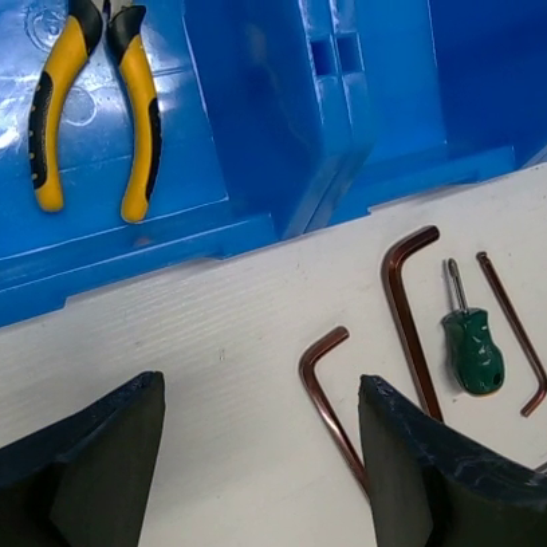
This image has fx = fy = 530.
If the picture were mirrored vertically, on which side of the screwdriver at (473,354) would the thin hex key at (337,335) show up, left or right?
A) left B) right
A
Which should a helper touch first if told to work through the objects from left to right in this photo, the thin hex key at (337,335) or the long hex key at (420,240)?
A) the thin hex key B) the long hex key
A
